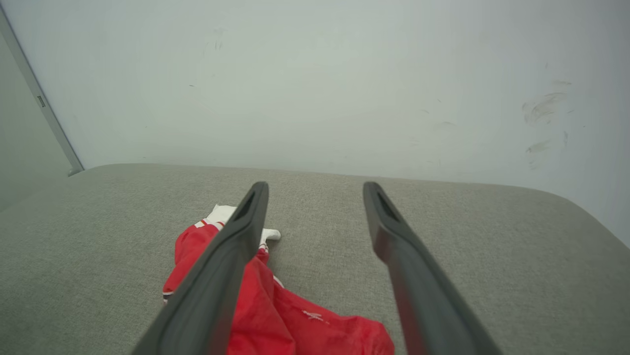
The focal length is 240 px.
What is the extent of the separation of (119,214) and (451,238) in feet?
1.659

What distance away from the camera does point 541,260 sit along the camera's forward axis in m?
0.278

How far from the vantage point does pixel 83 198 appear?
0.445 metres

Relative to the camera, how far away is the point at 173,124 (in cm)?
70.8

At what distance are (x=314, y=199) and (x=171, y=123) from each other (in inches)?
22.04

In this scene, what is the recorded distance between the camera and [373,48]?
510 millimetres

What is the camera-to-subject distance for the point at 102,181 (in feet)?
1.684

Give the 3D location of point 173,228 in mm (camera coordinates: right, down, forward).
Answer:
(-203, 79, 348)

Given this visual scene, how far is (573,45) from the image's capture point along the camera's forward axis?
0.430 meters

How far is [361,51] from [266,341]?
53.8 cm

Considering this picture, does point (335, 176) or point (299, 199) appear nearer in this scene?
point (299, 199)

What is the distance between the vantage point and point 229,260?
71 millimetres

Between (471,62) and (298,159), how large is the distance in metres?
0.454

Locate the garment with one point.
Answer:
[286, 315]

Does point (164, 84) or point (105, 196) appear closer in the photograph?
point (105, 196)

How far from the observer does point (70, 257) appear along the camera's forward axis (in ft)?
1.015

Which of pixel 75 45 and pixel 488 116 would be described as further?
pixel 75 45

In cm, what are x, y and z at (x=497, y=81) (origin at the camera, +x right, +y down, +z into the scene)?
(38.6, -19.4, 48.8)
